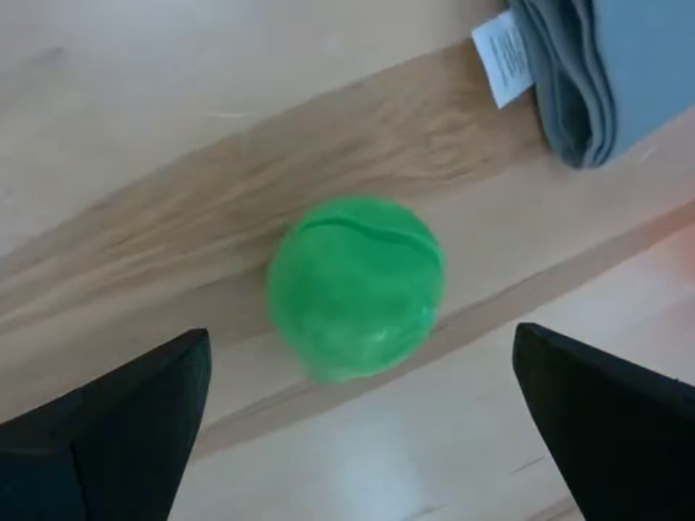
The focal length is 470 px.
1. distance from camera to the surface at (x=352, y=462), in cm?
About 18.7 cm
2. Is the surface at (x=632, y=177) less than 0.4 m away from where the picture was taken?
Yes
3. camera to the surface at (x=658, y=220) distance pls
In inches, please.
About 7.8 in
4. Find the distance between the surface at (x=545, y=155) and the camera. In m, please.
About 0.174 m
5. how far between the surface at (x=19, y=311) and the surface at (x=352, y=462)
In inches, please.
About 5.2 in
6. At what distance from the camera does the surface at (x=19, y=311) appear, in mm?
About 134 mm
